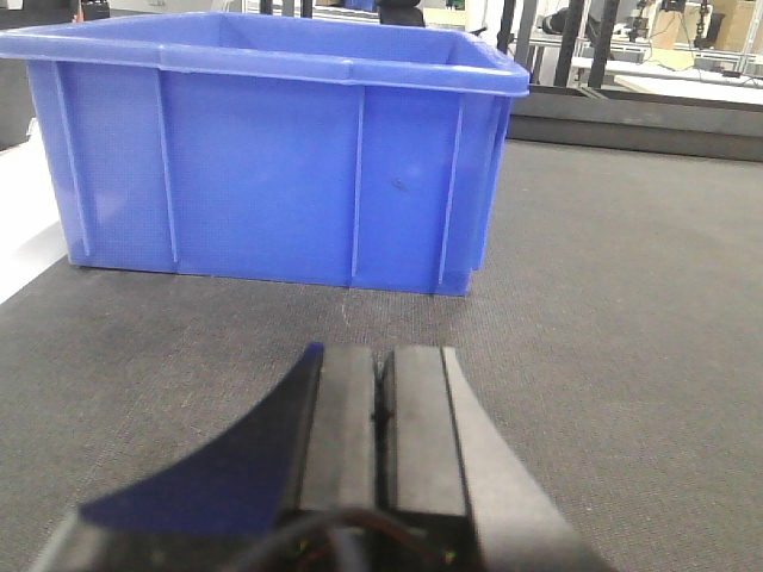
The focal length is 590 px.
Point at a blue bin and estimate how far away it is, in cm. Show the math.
Pixel: (274, 178)
Edge pixels: (40, 130), (498, 165)
Size in pixels = sqrt((498 - 40)^2 + (165 - 130)^2) = 459 px
Actual size: about 32.1 cm
Depth = focal length * actual size / size in pixels = 590 * 32.1 / 459 = 41.3 cm
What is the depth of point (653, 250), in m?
0.597
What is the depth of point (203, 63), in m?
0.371
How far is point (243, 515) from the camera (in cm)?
6.4
